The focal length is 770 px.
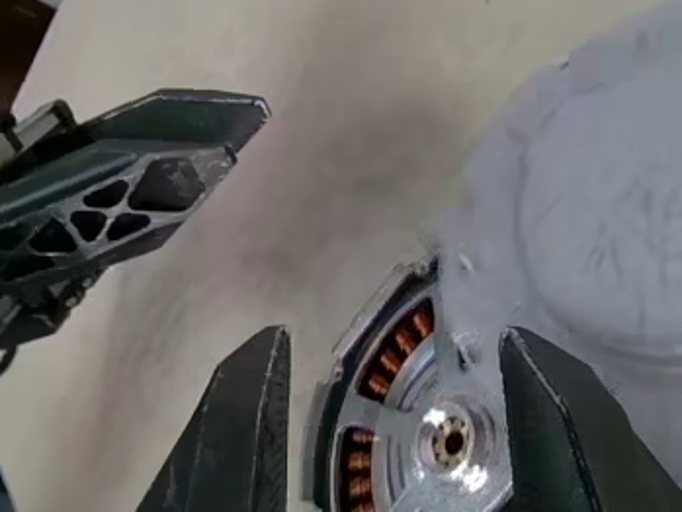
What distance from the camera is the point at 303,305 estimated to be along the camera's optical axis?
0.226 meters

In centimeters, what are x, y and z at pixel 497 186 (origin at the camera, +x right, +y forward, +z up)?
(2.4, 12.1, 1.1)

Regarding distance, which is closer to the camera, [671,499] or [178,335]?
[671,499]

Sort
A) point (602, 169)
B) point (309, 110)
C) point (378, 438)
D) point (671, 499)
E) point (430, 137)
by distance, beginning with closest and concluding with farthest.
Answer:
point (671, 499) < point (602, 169) < point (378, 438) < point (430, 137) < point (309, 110)

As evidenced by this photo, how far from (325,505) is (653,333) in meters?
0.082

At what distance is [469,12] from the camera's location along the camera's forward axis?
0.215 meters

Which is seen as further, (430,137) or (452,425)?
(430,137)

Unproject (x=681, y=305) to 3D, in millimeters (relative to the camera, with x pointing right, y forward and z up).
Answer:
(44, 102, -6)

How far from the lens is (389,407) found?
0.510 ft

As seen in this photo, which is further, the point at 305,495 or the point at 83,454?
the point at 83,454

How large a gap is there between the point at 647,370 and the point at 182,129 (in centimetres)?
11.0

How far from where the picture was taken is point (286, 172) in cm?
25.7

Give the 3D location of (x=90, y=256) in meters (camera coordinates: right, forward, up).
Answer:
(-0.058, 0.178, 0.000)

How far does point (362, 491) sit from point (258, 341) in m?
0.069

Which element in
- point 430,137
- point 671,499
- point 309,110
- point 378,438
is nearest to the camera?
point 671,499

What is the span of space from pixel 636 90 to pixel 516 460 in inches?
2.40

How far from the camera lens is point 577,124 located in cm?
11.9

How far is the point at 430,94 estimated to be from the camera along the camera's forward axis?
0.216 metres

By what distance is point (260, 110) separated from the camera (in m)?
0.169

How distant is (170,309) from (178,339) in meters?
0.015

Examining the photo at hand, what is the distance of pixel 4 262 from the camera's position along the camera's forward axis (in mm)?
181

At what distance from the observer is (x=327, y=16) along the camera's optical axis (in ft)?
0.901

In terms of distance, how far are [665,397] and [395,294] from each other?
75 mm
